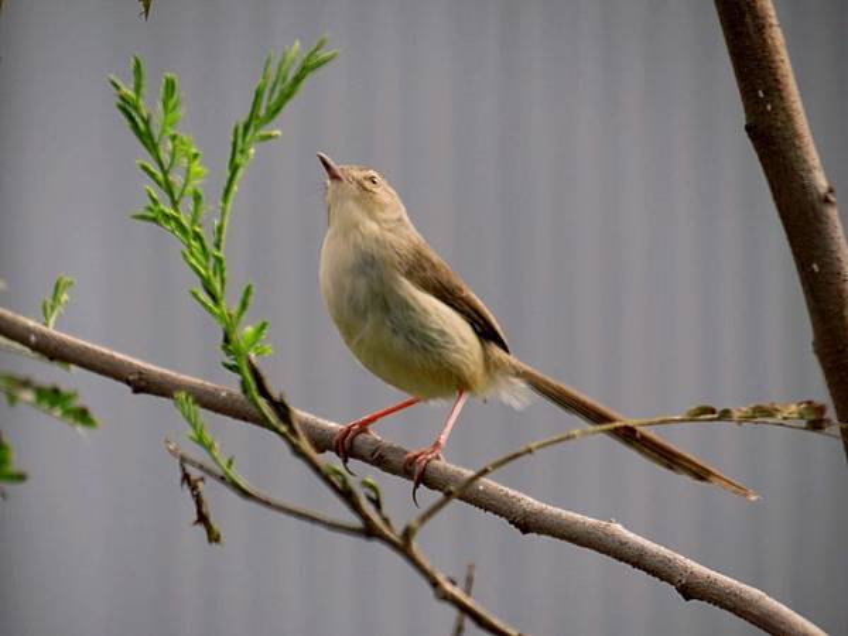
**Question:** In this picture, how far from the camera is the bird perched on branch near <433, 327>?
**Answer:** Close to 39.6 cm.

